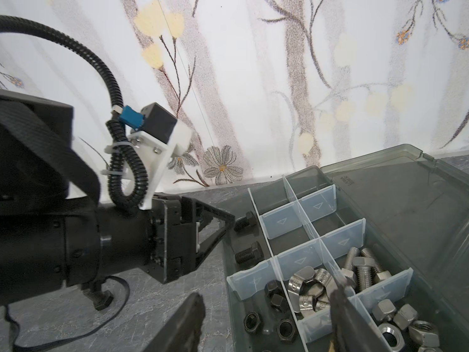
- How far is the bolt at x=250, y=253 from me, looking through this camera (mm)?
= 325
- Which direction and how far sideways to align the fingertips with the bolt at x=250, y=253 (mm)? Positive means right.
= -16
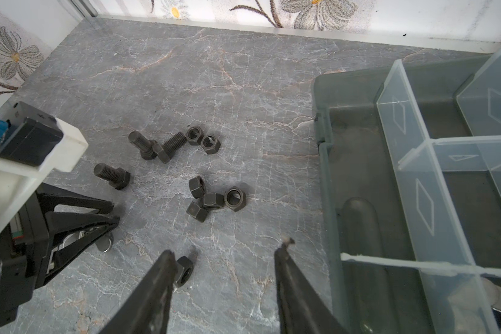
- How far is the black bolt at x=144, y=143 from me, looking through this camera (mm)?
= 257
- Which direction and how far sideways to align the fingertips with the black bolt at x=144, y=143 (mm)? Positive means right.
= -94
